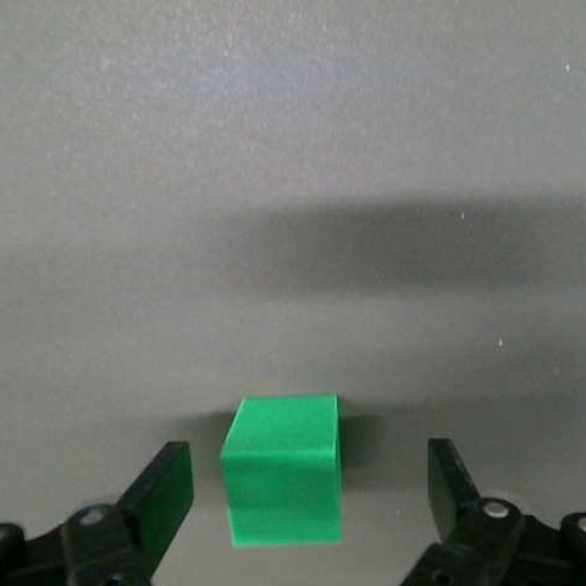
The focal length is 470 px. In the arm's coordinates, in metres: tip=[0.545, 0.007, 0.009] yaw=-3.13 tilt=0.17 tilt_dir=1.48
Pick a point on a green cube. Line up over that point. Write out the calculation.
Green cube: pixel (281, 448)
Going straight down, the gripper lands at: (311, 477)
Offset right in the picture ≈ -0.006 m
Offset up in the picture ≈ 0.025 m
Picture right, in the arm's axes = (cos(yaw), sin(yaw)) = (cos(-3.13), sin(-3.13)) = (-1.000, -0.012)
Picture up, in the arm's axes = (-sin(yaw), cos(yaw)) = (0.012, -1.000)
Move = offset right × picture right + offset up × picture up = -0.006 × (-1.000, -0.012) + 0.025 × (0.012, -1.000) = (0.006, -0.025) m
Target = tip + move = (0.545, 0.007) + (0.006, -0.025) = (0.551, -0.018) m
Length of the move = √(0.006² + (-0.025)²) = 0.026 m
Lined up before moving (within 0.02 m)? 0.026 ≥ 0.02, so no
